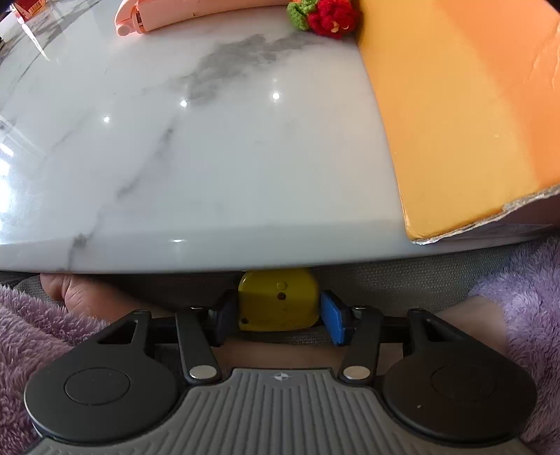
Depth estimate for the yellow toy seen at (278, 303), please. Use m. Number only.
0.126
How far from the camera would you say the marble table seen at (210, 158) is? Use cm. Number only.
11.9
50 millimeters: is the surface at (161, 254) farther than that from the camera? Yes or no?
Yes.
